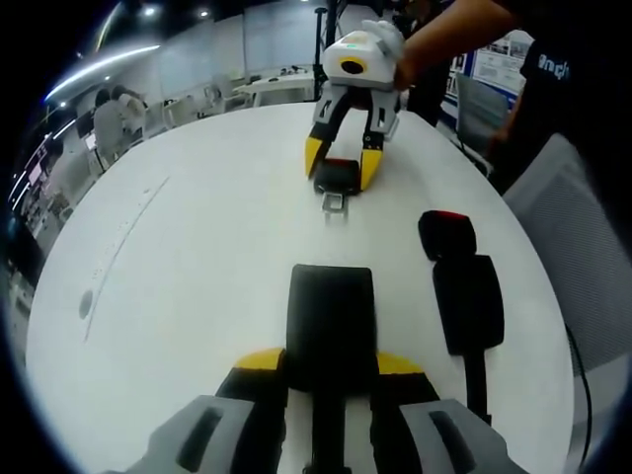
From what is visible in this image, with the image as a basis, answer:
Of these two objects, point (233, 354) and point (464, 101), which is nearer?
point (233, 354)

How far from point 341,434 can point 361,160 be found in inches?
9.70

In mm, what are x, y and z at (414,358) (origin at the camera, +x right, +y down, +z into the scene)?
(61, 72, 122)

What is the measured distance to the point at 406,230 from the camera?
19.4 cm

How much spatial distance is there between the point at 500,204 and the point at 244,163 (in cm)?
40.7

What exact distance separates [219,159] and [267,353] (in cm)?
32.8

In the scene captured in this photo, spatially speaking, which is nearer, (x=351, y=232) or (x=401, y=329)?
(x=401, y=329)

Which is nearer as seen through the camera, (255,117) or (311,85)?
(255,117)

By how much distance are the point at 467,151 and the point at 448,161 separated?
543 mm

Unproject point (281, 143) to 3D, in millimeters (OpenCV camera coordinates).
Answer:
(-75, -192, 318)

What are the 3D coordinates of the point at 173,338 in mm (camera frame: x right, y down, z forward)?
(-121, 66, 124)

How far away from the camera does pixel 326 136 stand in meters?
0.22

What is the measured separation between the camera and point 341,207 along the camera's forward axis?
0.694 feet

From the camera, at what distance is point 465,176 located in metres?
0.28

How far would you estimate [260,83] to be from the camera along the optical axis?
1335 mm

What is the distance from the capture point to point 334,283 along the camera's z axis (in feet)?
0.38

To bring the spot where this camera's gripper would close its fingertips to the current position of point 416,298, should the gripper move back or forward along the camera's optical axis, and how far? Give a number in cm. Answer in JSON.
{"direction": "forward", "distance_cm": 3.4}

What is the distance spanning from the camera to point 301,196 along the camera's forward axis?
0.734ft

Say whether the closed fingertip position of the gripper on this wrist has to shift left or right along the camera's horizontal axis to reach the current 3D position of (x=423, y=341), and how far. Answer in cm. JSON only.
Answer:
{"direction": "right", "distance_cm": 6.7}

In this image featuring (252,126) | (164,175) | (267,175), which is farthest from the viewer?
(252,126)

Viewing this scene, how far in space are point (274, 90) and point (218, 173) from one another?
5.825 feet

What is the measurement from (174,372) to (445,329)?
0.20 m

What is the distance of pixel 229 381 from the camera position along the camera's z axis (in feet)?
0.23

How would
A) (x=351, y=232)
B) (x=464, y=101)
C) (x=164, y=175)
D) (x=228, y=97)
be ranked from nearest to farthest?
1. (x=351, y=232)
2. (x=164, y=175)
3. (x=464, y=101)
4. (x=228, y=97)

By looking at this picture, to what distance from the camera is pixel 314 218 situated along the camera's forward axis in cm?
20.2

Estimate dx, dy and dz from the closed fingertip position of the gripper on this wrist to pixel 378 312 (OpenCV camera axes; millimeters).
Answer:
(35, -17, 28)

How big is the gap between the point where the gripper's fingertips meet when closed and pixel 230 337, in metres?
0.07
